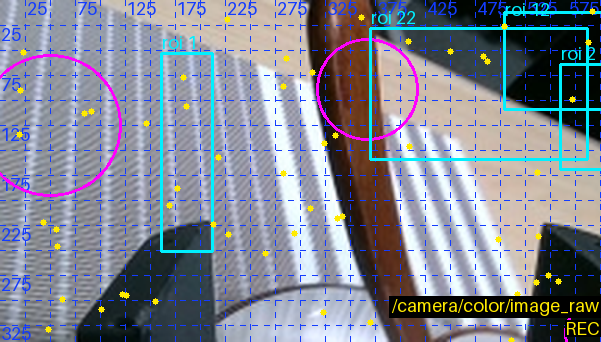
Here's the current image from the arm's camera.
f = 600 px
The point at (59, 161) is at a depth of 21.6 cm.
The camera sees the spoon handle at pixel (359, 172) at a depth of 11.4 cm.
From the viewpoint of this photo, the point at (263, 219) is 25.2 cm away.
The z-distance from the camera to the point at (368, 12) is 11.0 cm.
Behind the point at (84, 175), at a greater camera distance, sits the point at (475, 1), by 247.2 cm.
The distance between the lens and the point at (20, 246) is 18.7 cm.
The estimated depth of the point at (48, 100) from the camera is 23.1 cm.
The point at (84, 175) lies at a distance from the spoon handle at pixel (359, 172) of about 13.6 cm.
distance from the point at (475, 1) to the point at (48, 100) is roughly 270.5 cm
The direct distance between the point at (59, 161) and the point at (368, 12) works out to 14.6 cm.
